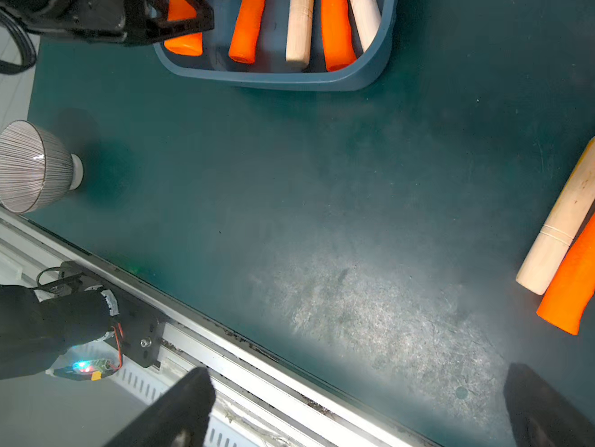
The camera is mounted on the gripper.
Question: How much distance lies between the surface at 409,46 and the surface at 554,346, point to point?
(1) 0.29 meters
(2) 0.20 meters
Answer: (1)

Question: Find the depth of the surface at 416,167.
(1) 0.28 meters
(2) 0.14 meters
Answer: (1)

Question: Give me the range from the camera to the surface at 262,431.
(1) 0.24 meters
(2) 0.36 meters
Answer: (2)

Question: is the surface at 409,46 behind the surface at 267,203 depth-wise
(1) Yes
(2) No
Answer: (2)

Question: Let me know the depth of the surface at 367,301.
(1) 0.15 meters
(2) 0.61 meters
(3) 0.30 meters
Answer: (3)

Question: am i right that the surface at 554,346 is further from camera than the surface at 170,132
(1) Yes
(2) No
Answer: (2)

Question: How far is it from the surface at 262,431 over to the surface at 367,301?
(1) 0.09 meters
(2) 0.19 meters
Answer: (2)

